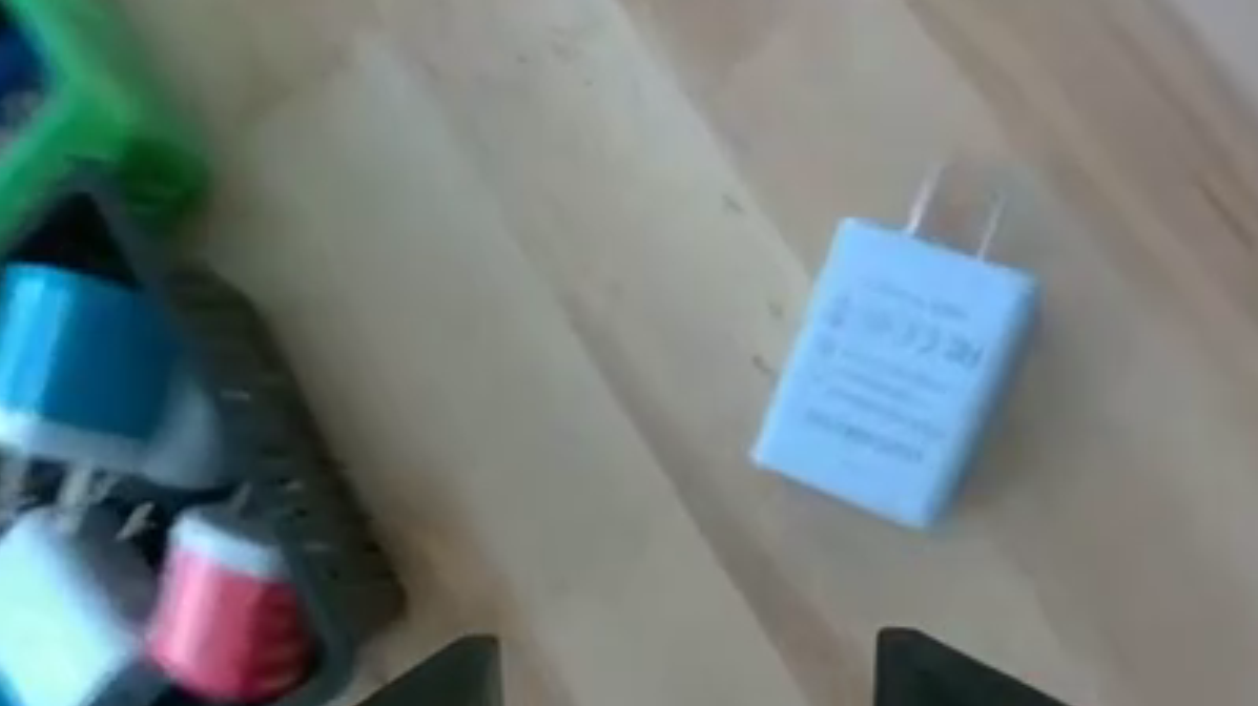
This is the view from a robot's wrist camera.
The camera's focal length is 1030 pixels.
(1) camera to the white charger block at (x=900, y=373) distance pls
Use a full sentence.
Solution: The white charger block at (x=900, y=373) appears at a camera distance of 17.4 centimetres.
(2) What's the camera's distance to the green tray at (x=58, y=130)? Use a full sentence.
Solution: The z-distance from the camera to the green tray at (x=58, y=130) is 19.1 centimetres.
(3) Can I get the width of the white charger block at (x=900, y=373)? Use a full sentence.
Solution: From the image, the width of the white charger block at (x=900, y=373) is estimated at 3.5 centimetres.
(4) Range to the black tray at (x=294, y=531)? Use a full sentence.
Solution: Seen from the camera, the black tray at (x=294, y=531) lies at a depth of 18.4 centimetres.
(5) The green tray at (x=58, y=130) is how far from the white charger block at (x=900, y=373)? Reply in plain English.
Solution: Straight-line distance, the white charger block at (x=900, y=373) to the green tray at (x=58, y=130): 16.2 centimetres.
